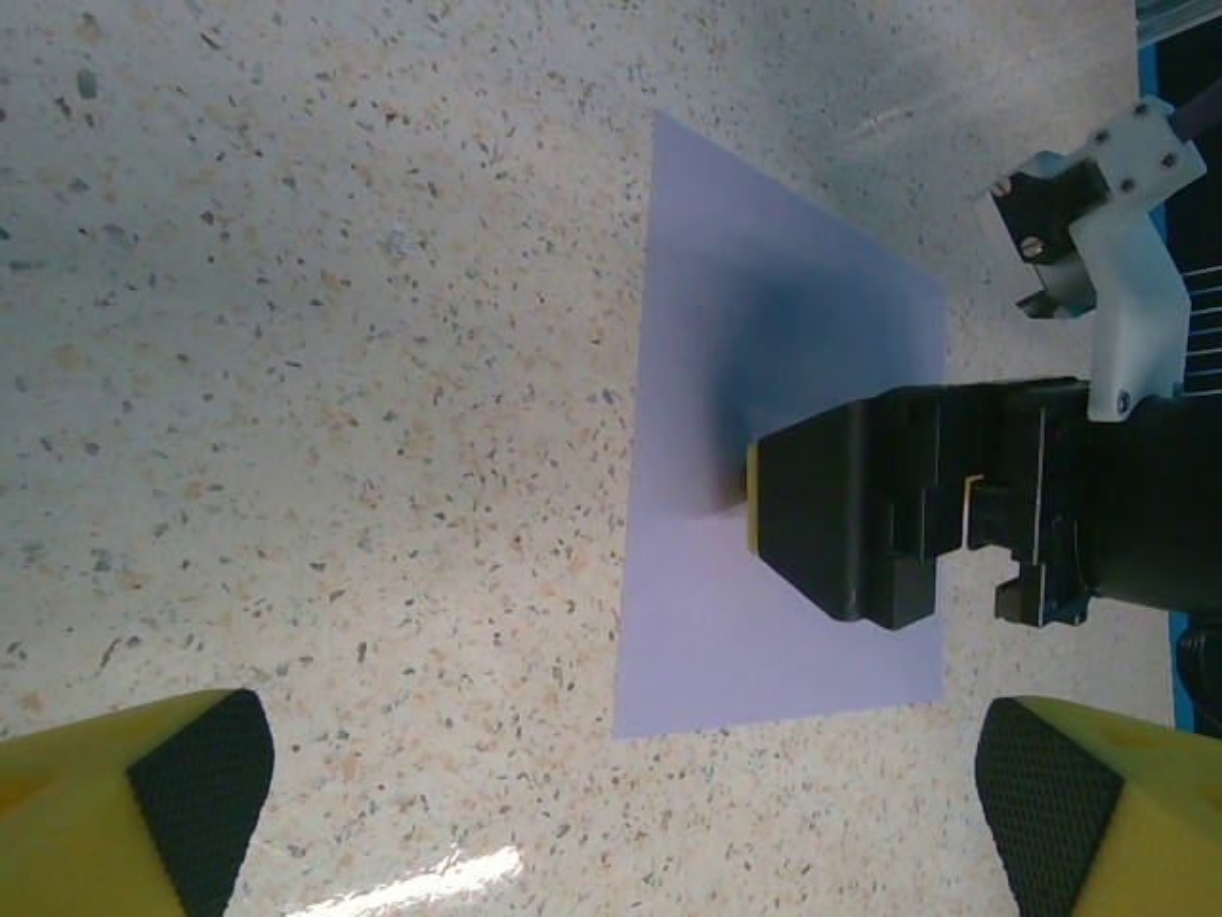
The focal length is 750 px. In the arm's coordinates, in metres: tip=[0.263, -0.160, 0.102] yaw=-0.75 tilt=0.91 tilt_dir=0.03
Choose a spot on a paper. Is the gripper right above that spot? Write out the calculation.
Paper: at (778, 316)
Spot straight below the gripper: (337, 650)
Gap right in the image: about 0.157 m
Gap up in the image: about 0.108 m
Image right, in the arm's axes = (cos(yaw), sin(yaw)) = (cos(-0.75), sin(-0.75)) = (0.732, -0.682)
Image up, in the arm's axes = (-sin(yaw), cos(yaw)) = (0.682, 0.732)
Move = gap right * image right + gap up * image up = 0.157 * (0.732, -0.682) + 0.108 * (0.682, 0.732) = (0.189, -0.028) m
Goal = tip + move = (0.263, -0.160) + (0.189, -0.028) = (0.452, -0.188) m
Distance to move = sqrt(0.189^2 + (-0.028)^2) = 0.191 m
Lined up (within 0.02 m)? 0.191 >= 0.02, so no
